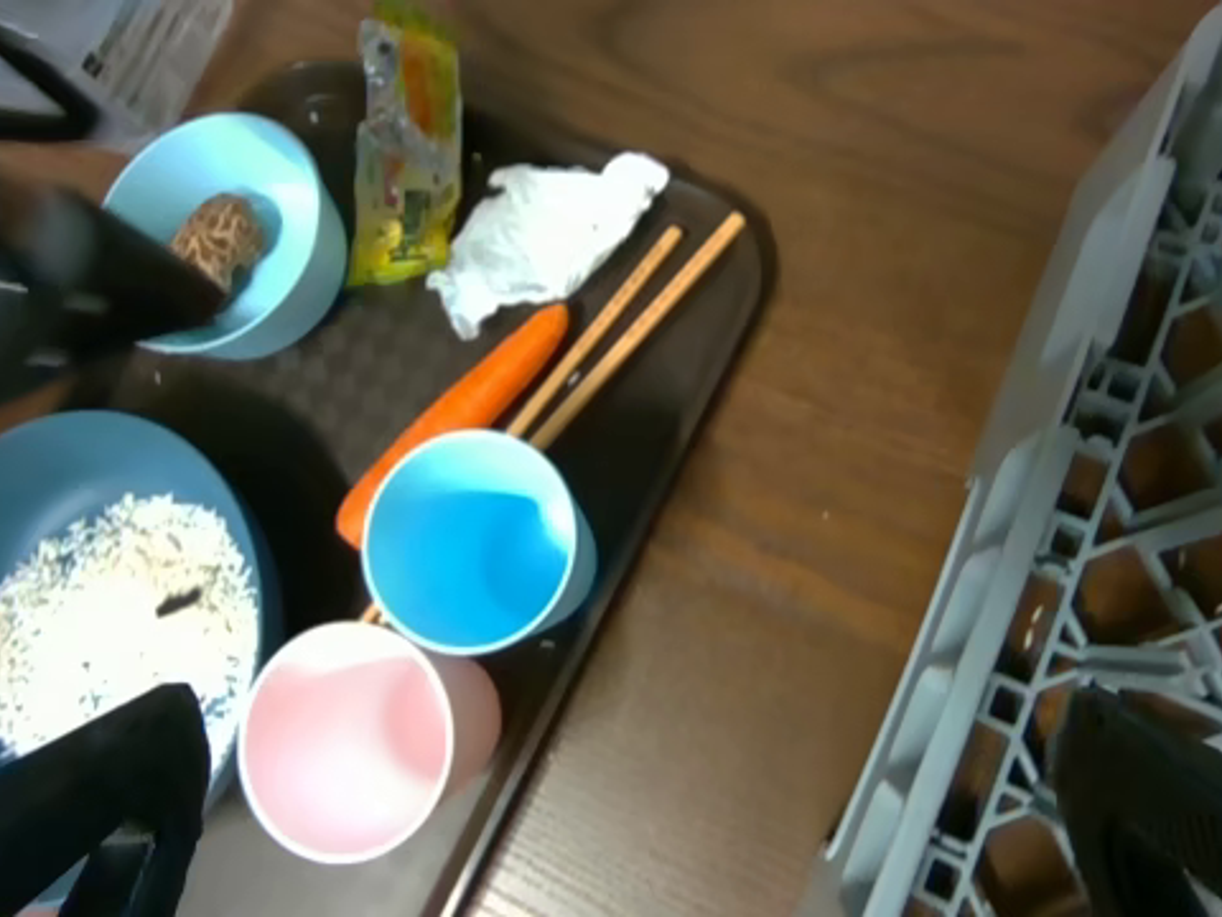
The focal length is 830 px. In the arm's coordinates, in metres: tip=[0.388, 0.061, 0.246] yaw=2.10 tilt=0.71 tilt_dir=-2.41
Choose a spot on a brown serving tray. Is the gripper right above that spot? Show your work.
Brown serving tray: pixel (296, 416)
Where the gripper would land: (751, 698)
Gap right in the image ≈ -0.214 m
Gap up in the image ≈ 0.130 m
Image right, in the arm's axes = (cos(yaw), sin(yaw)) = (cos(2.10), sin(2.10)) = (-0.505, 0.863)
Image up, in the arm's axes = (-sin(yaw), cos(yaw)) = (-0.863, -0.505)
Move = gap right × image right + gap up × image up = -0.214 × (-0.505, 0.863) + 0.130 × (-0.863, -0.505) = (-0.004, -0.250) m
Goal = tip + move = (0.388, 0.061) + (-0.004, -0.250) = (0.384, -0.189) m
Distance to move = √((-0.004)² + (-0.250)²) = 0.250 m
Lined up (within 0.02 m)? 0.250 ≥ 0.02, so no
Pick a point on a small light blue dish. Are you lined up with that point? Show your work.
Small light blue dish: pixel (227, 154)
Where the gripper would land: (751, 698)
Gap right in the image ≈ -0.243 m
Gap up in the image ≈ 0.254 m
Image right, in the arm's axes = (cos(yaw), sin(yaw)) = (cos(2.10), sin(2.10)) = (-0.505, 0.863)
Image up, in the arm's axes = (-sin(yaw), cos(yaw)) = (-0.863, -0.505)
Move = gap right × image right + gap up × image up = -0.243 × (-0.505, 0.863) + 0.254 × (-0.863, -0.505) = (-0.096, -0.338) m
Goal = tip + move = (0.388, 0.061) + (-0.096, -0.338) = (0.292, -0.277) m
Distance to move = √((-0.096)² + (-0.338)²) = 0.351 m
Lined up (within 0.02 m)? 0.351 ≥ 0.02, so no
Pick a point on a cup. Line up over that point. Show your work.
Cup: pixel (477, 548)
Where the gripper would land: (751, 698)
Gap right in the image ≈ -0.109 m
Gap up in the image ≈ 0.059 m
Image right, in the arm's axes = (cos(yaw), sin(yaw)) = (cos(2.10), sin(2.10)) = (-0.505, 0.863)
Image up, in the arm's axes = (-sin(yaw), cos(yaw)) = (-0.863, -0.505)
Move = gap right × image right + gap up × image up = -0.109 × (-0.505, 0.863) + 0.059 × (-0.863, -0.505) = (0.004, -0.124) m
Goal = tip + move = (0.388, 0.061) + (0.004, -0.124) = (0.392, -0.063) m
Distance to move = √(0.004² + (-0.124)²) = 0.124 m
Already lined up (within 0.02 m)? 0.124 ≥ 0.02, so no
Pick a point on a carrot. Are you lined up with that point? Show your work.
Carrot: pixel (477, 398)
Where the gripper would land: (751, 698)
Gap right in the image ≈ -0.114 m
Gap up in the image ≈ 0.126 m
Image right, in the arm's axes = (cos(yaw), sin(yaw)) = (cos(2.10), sin(2.10)) = (-0.505, 0.863)
Image up, in the arm's axes = (-sin(yaw), cos(yaw)) = (-0.863, -0.505)
Move = gap right × image right + gap up × image up = -0.114 × (-0.505, 0.863) + 0.126 × (-0.863, -0.505) = (-0.051, -0.162) m
Goal = tip + move = (0.388, 0.061) + (-0.051, -0.162) = (0.337, -0.101) m
Distance to move = √((-0.051)² + (-0.162)²) = 0.170 m
Lined up (within 0.02 m)? 0.170 ≥ 0.02, so no
